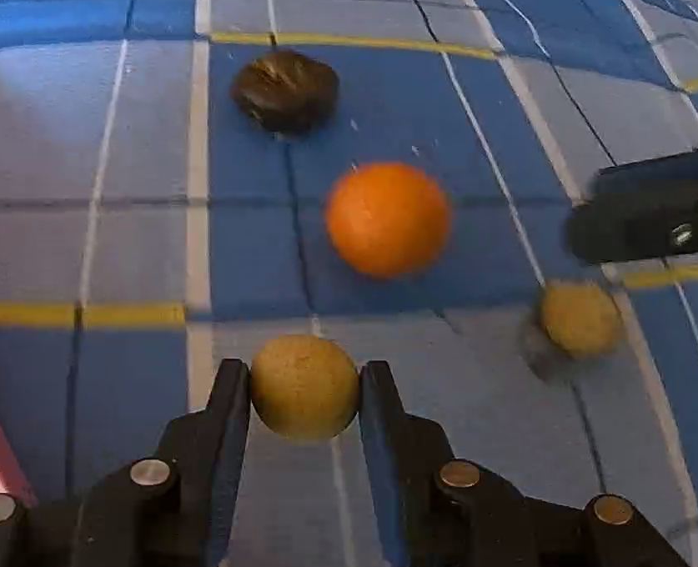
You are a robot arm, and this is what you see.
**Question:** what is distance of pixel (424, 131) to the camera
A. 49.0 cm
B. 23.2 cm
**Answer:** B

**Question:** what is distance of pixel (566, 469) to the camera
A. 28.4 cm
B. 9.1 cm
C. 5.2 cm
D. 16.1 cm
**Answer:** D

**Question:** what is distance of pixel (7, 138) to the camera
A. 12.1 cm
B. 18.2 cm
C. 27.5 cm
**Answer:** B

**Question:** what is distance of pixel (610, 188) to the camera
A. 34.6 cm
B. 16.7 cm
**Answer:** B

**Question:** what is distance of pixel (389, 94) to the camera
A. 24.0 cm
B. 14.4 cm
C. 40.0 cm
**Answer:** A

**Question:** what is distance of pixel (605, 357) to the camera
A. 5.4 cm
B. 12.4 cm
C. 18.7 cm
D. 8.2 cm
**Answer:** C

